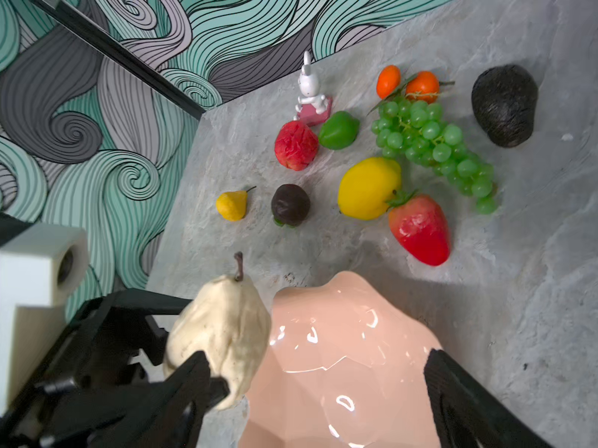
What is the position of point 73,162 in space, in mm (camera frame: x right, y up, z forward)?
(-516, 133, 617)

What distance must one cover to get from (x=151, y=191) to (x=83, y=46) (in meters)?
0.337

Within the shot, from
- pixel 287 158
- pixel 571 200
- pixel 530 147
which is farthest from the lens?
pixel 287 158

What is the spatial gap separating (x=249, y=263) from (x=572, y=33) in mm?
520

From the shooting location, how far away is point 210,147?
69.6 centimetres

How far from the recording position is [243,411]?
379mm

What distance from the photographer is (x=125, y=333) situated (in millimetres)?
200

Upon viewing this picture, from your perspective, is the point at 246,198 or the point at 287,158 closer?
the point at 287,158

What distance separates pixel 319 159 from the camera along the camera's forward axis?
1.430 ft

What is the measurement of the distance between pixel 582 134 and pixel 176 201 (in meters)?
0.789

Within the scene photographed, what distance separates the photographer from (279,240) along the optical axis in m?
0.438

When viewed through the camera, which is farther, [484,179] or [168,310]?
[484,179]

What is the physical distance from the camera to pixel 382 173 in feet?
0.959

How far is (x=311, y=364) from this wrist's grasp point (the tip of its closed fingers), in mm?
254

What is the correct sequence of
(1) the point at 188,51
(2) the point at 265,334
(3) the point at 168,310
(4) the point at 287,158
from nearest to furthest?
(2) the point at 265,334 → (3) the point at 168,310 → (4) the point at 287,158 → (1) the point at 188,51

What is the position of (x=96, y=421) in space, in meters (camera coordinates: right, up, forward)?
(-0.096, -0.088, 0.129)

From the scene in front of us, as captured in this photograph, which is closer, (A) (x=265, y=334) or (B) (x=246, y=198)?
(A) (x=265, y=334)

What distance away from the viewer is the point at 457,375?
2.93 inches

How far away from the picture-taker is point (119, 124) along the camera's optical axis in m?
0.682

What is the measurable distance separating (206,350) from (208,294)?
0.096 ft

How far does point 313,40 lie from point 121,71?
51.6 centimetres

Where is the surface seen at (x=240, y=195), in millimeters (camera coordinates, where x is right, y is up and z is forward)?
(-113, 53, 504)

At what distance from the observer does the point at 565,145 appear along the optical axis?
23.3 centimetres

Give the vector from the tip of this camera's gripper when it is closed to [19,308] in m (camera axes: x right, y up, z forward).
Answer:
(-0.138, 0.012, 0.036)

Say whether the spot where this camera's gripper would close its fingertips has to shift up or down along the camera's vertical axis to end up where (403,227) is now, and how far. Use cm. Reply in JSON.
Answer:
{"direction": "up", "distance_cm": 4.6}

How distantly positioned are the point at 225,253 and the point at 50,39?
0.585 m

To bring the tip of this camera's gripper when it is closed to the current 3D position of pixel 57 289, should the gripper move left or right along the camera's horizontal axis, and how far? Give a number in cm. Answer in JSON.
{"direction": "left", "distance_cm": 12.4}
